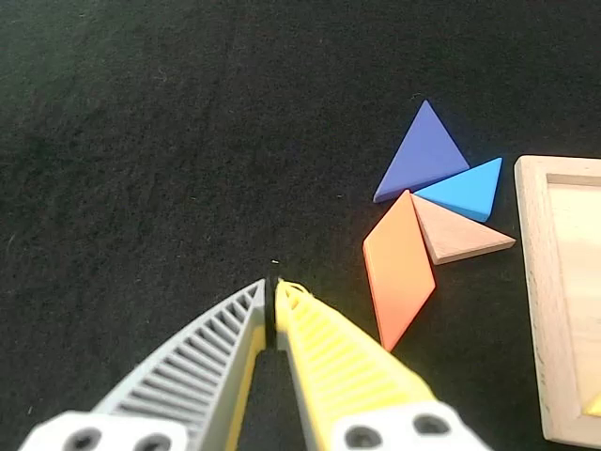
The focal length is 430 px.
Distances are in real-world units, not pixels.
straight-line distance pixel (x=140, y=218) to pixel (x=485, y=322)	15.9 centimetres
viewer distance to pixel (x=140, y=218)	20.6 centimetres
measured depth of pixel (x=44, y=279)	19.5 centimetres
